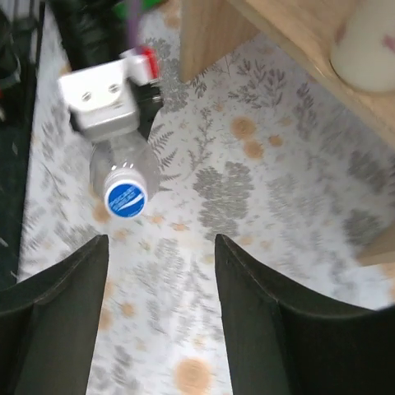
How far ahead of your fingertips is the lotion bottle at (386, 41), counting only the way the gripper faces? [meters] 0.158 meters
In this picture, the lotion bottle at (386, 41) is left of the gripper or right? Right
